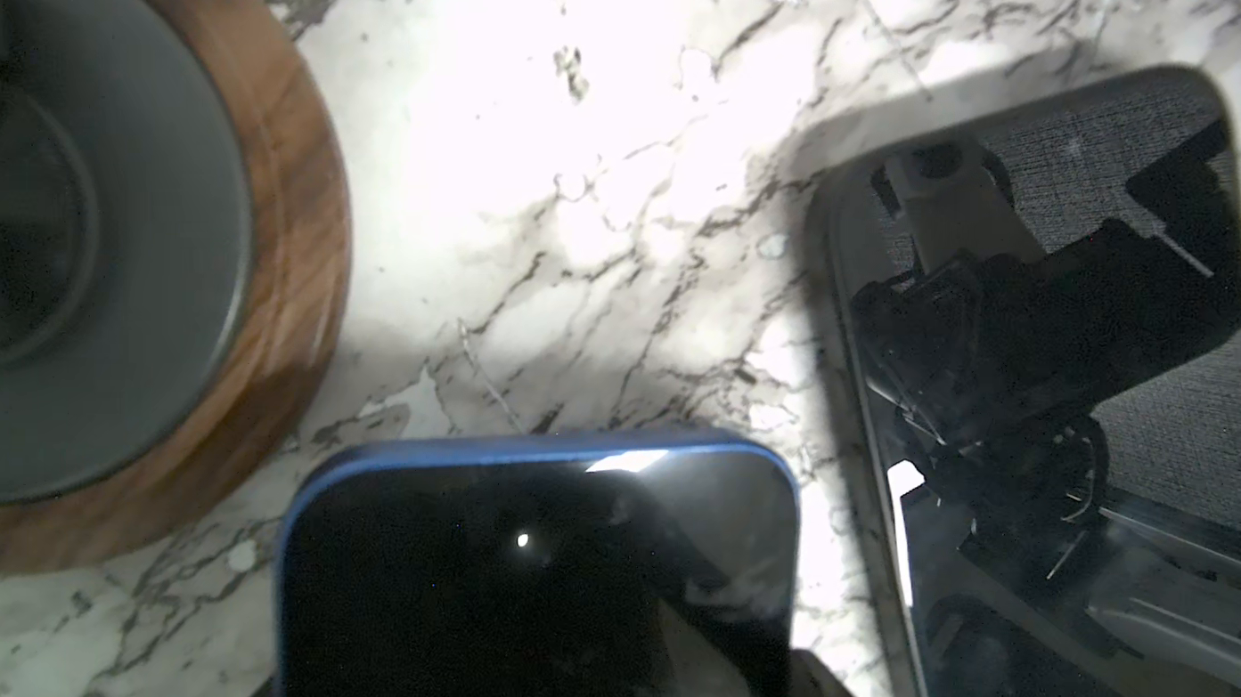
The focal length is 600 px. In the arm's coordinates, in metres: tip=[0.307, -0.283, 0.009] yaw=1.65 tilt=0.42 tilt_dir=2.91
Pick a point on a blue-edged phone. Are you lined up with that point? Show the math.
Blue-edged phone: pixel (536, 600)
Where the gripper would land: (540, 676)
Error right in the picture ≈ -0.002 m
Error up in the picture ≈ 0.021 m
Picture right, in the arm's axes = (cos(yaw), sin(yaw)) = (cos(1.65), sin(1.65)) = (-0.079, 0.997)
Picture up, in the arm's axes = (-sin(yaw), cos(yaw)) = (-0.997, -0.079)
Move = error right * picture right + error up * picture up = -0.002 * (-0.079, 0.997) + 0.021 * (-0.997, -0.079) = (-0.021, -0.004) m
Target = tip + move = (0.307, -0.283) + (-0.021, -0.004) = (0.286, -0.287) m
Distance to move = sqrt((-0.021)^2 + (-0.004)^2) = 0.021 m
Lined up (within 0.02 m)? 0.021 >= 0.02, so no
